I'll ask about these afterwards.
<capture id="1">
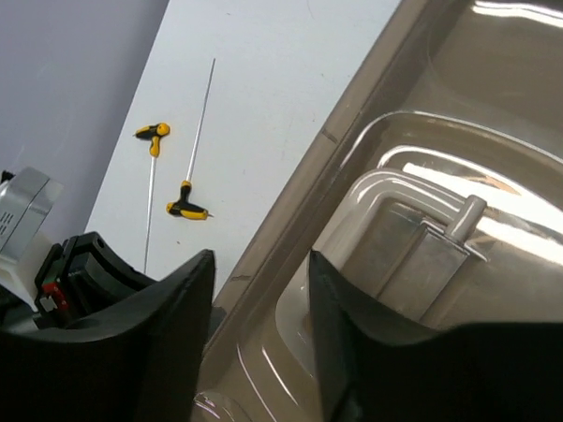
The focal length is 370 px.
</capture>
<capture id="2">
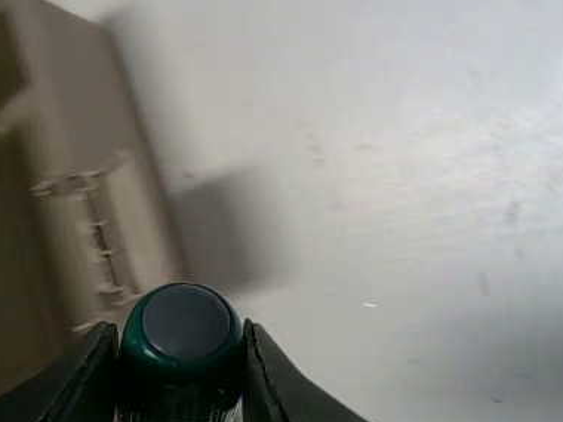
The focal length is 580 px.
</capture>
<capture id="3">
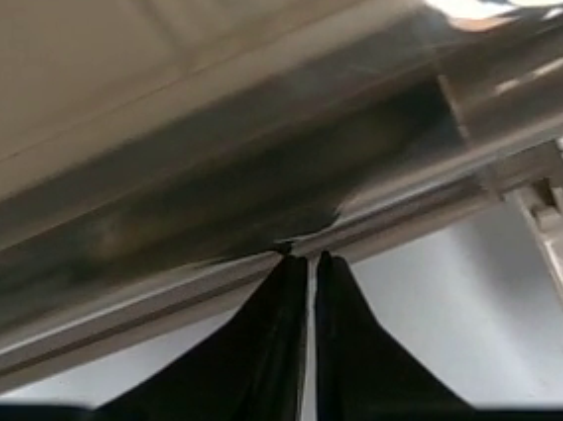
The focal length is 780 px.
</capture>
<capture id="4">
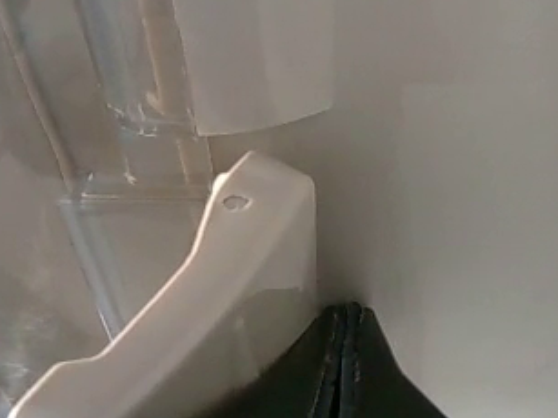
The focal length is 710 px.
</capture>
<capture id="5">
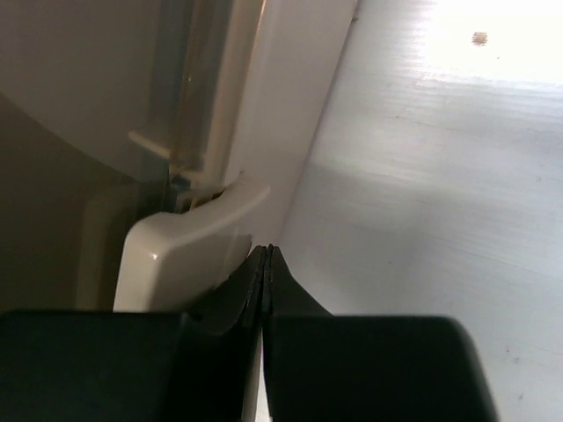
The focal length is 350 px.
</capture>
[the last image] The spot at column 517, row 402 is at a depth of 18.3 cm.
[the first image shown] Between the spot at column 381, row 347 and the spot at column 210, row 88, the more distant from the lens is the spot at column 210, row 88.
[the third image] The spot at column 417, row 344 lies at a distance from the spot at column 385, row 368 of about 20.9 cm.
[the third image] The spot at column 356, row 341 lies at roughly 10.1 cm from the camera.
